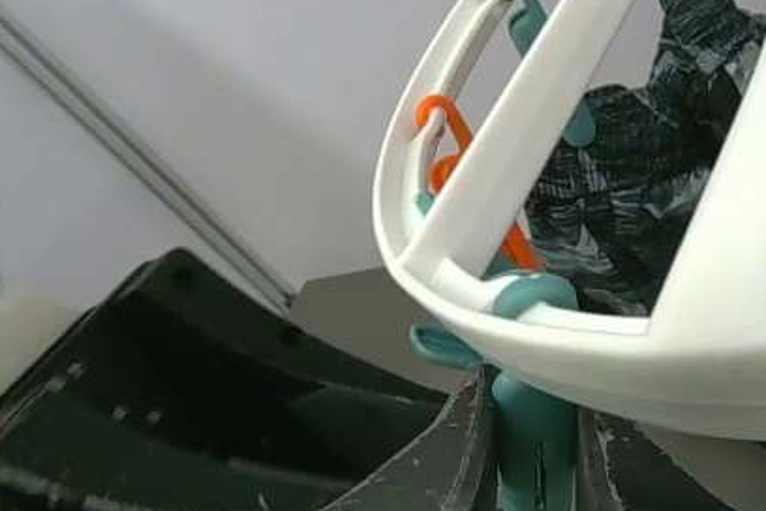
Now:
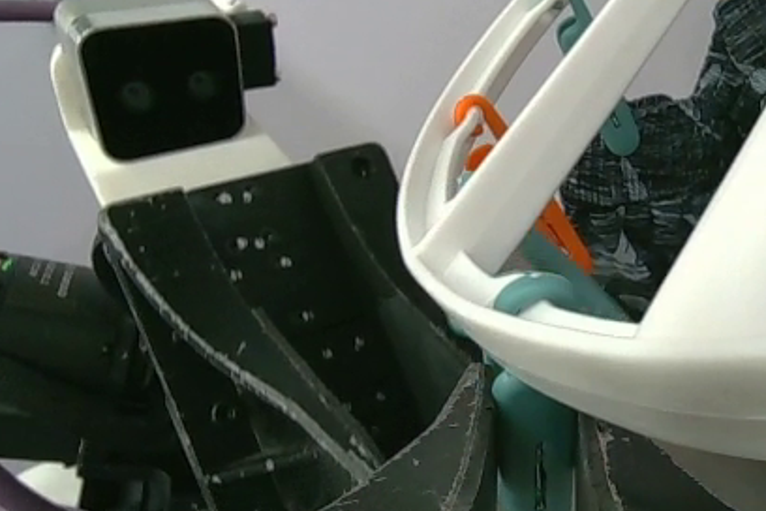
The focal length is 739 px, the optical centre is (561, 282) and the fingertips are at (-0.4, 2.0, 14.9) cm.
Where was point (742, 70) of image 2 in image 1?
[690, 52]
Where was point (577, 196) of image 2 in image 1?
[537, 190]
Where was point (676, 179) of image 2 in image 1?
[635, 168]
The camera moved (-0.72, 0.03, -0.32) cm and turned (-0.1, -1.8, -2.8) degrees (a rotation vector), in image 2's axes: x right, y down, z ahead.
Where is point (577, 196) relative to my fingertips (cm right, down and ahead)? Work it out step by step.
Match in image 1: (537, 190)
Lens distortion: too large to triangulate
Estimated depth ≈ 36.3 cm
Right of the camera = (x − centre x) × depth / focal length = (577 − 561) × 36.3 / 739 = 0.8 cm
Down from the camera = (y − centre y) × depth / focal length = (196 − 282) × 36.3 / 739 = -4.2 cm
From the fingertips = (right, down, depth) − fingertips = (0.8, -4.2, 36.3) − (-0.4, 2.0, 14.9) = (1.2, -6.2, 21.4) cm
Is that point where the fingertips would close? no
